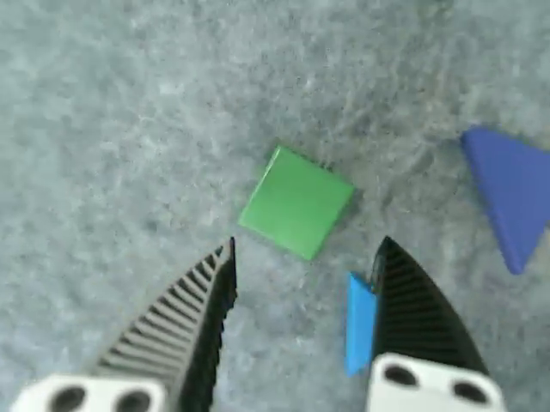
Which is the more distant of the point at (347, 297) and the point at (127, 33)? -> The point at (347, 297).
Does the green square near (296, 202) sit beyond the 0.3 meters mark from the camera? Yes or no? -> No.
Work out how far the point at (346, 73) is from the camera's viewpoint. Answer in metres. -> 0.137 meters.
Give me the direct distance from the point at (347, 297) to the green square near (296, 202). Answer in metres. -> 0.047 meters.
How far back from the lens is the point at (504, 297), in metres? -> 0.159 meters.
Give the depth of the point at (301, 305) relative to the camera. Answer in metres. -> 0.159 meters.
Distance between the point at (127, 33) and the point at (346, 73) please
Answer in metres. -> 0.077 meters.
